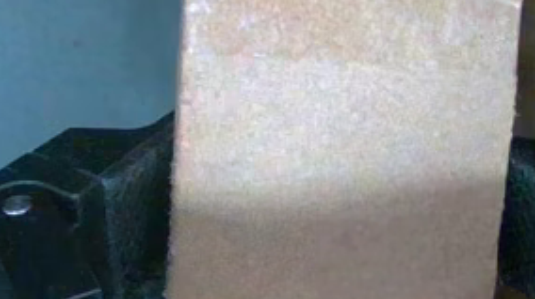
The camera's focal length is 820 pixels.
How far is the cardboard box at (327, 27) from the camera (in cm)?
12.5
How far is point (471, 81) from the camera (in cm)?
12.6
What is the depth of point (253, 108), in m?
0.124
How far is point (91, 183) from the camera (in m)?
0.117
